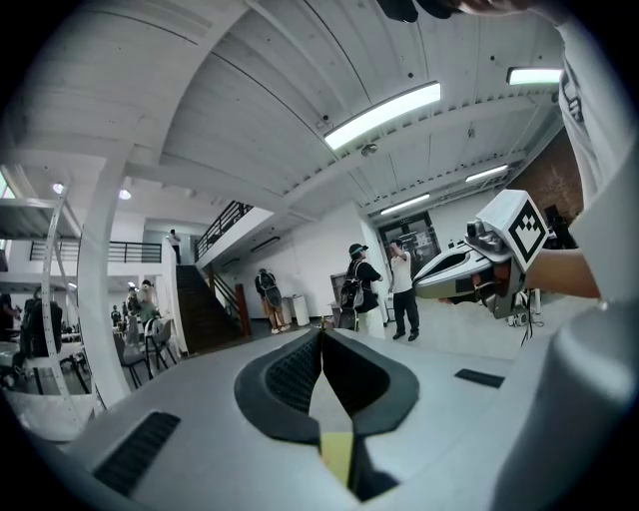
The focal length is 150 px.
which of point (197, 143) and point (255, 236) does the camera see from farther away point (255, 236)
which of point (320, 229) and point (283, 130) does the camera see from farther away point (320, 229)
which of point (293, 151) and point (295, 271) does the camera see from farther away point (295, 271)
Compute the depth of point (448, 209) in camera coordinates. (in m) 4.05 m
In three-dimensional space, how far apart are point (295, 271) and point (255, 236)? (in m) 1.55 m
